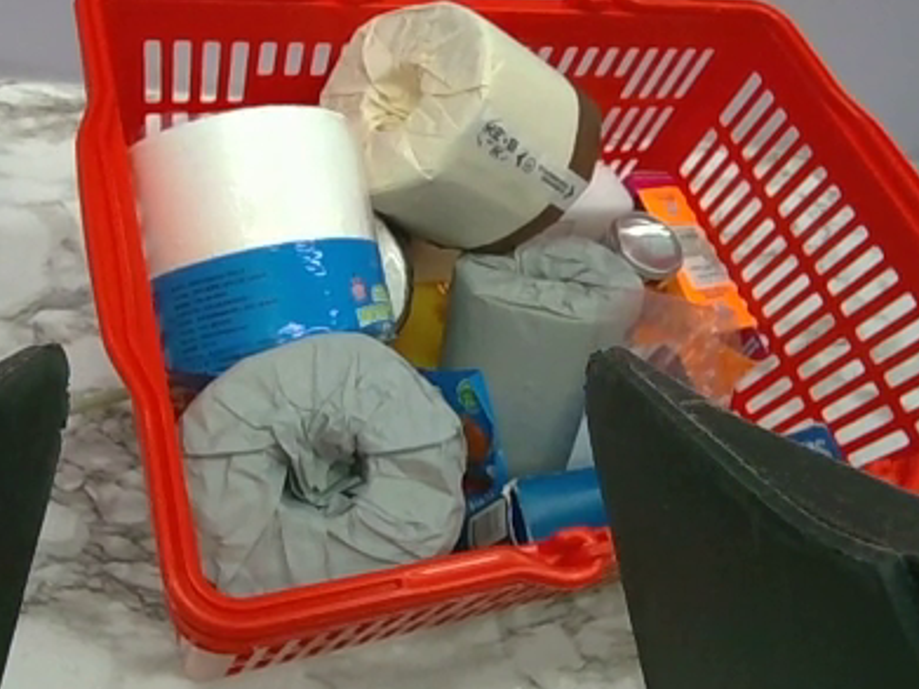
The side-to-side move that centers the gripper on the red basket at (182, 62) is nine centimetres to the left.
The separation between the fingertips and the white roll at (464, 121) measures thirty-one centimetres.
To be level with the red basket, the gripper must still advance thirty-one centimetres.
